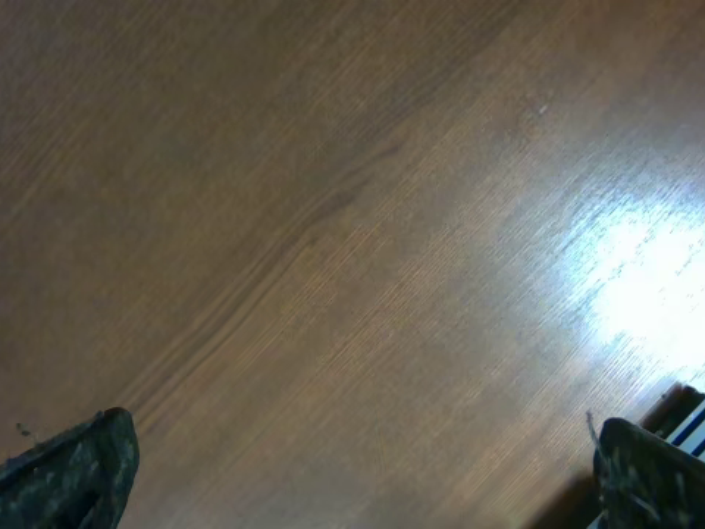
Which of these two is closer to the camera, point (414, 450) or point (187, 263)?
point (187, 263)

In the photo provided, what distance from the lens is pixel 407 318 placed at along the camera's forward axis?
38.1 cm

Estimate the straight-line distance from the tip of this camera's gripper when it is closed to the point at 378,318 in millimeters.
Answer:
286

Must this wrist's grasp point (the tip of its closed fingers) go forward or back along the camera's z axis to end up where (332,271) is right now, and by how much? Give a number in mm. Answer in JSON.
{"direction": "forward", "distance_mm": 280}

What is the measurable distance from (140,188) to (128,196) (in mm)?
10

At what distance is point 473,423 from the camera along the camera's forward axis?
395 millimetres

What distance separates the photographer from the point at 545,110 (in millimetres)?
365

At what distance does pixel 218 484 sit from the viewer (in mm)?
393

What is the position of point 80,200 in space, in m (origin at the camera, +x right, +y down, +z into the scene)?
(-0.203, -0.048, 0.362)

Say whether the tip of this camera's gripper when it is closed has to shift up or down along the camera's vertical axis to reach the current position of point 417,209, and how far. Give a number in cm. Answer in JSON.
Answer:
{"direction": "up", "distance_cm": 7.7}

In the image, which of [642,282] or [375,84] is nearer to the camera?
[375,84]

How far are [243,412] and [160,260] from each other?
13.6 centimetres

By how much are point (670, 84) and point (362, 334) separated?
0.316 m

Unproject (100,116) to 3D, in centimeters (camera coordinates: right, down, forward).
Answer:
(-18.5, -10.9, 35.5)

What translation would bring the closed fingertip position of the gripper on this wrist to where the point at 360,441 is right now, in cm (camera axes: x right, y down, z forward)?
(0.4, 11.1, 29.8)

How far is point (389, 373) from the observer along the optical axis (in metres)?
0.387

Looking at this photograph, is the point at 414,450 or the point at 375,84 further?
the point at 414,450

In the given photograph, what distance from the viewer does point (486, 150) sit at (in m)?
0.367

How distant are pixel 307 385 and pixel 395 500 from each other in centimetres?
12.6

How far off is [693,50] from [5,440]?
24.60 inches

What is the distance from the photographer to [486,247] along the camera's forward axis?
1.236ft

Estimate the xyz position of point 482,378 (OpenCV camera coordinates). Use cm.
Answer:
(10.8, 9.4, 39.0)

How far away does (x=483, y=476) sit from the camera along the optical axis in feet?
1.316

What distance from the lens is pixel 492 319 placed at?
384 mm

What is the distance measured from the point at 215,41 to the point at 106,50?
0.257ft
